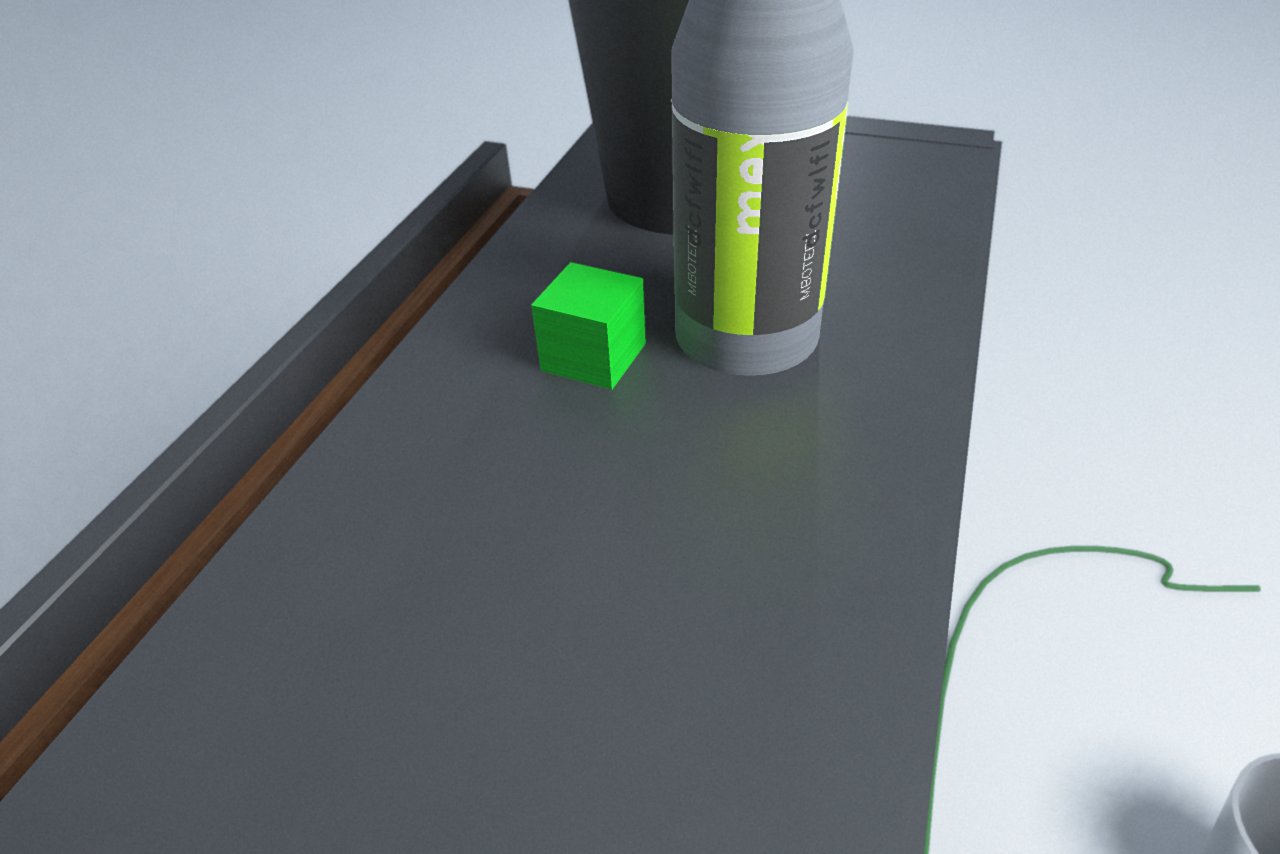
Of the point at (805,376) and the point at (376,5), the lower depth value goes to the point at (805,376).
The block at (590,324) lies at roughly twenty-five centimetres from the camera.
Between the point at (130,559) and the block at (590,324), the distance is fifteen centimetres.
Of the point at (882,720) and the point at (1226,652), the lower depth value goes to the point at (882,720).
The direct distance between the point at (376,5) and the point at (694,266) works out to one hundred eighty-eight centimetres.
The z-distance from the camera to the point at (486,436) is twenty-five centimetres.
